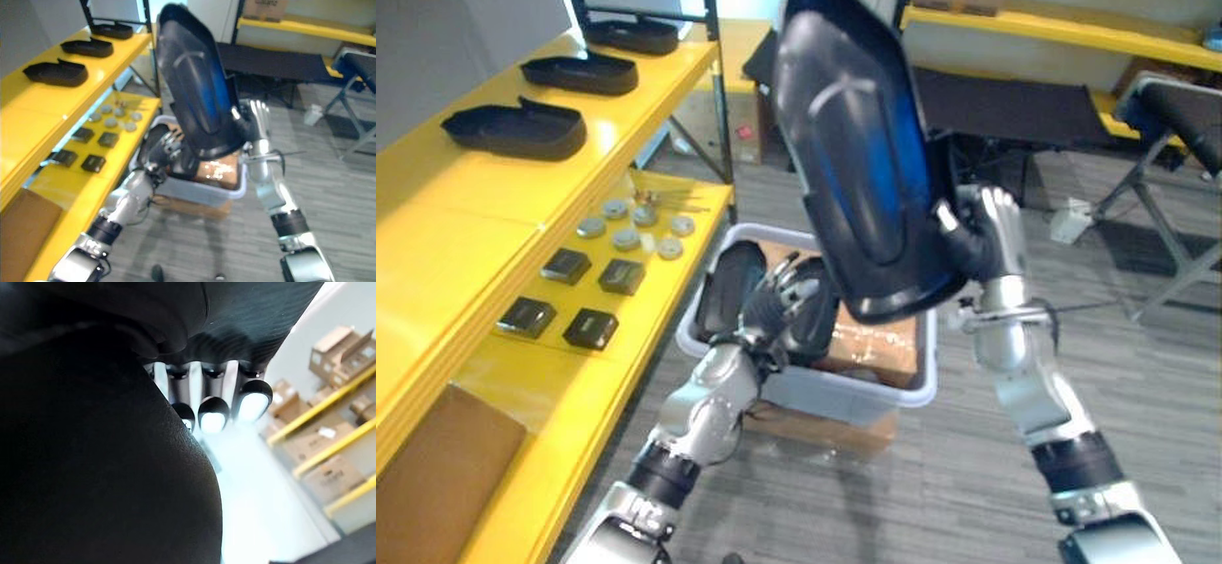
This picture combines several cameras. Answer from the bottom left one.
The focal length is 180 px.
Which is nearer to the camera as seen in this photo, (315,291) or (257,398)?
(315,291)

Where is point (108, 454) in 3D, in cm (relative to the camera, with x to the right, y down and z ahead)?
(-1.9, 0.6, 4.4)

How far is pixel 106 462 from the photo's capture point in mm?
43

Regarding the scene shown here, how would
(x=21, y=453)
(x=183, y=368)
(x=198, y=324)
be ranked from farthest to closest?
(x=183, y=368) → (x=198, y=324) → (x=21, y=453)

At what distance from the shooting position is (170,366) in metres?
0.10

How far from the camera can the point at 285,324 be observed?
0.227 ft

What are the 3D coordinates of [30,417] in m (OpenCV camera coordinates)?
(-0.034, -0.003, 0.039)

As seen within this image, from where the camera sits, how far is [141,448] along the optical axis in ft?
0.16

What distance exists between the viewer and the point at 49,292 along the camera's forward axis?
0.04 meters

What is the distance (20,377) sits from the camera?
0.133ft

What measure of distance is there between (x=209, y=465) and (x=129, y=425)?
0.109 feet

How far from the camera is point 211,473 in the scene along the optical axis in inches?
2.60

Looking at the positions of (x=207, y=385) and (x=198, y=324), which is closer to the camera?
(x=198, y=324)

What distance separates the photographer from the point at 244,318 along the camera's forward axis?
64 millimetres

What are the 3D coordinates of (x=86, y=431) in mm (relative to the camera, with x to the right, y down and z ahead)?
(-24, 0, 44)

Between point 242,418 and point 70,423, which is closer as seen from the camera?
point 70,423

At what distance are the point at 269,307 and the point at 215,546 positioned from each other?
0.08 meters

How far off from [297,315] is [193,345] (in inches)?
1.59

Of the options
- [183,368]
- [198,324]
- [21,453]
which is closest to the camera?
[21,453]

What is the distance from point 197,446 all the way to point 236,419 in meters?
0.06

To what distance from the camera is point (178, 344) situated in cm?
6.2
